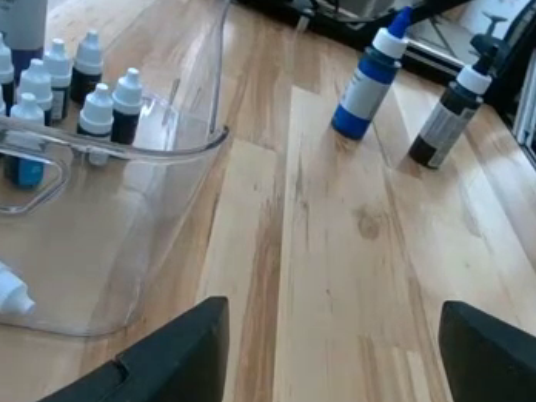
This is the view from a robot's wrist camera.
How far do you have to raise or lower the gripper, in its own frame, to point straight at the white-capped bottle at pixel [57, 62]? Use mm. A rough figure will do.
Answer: up 54 mm
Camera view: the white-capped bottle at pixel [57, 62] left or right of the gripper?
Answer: left
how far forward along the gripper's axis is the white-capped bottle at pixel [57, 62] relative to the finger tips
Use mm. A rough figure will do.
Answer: ~211 mm
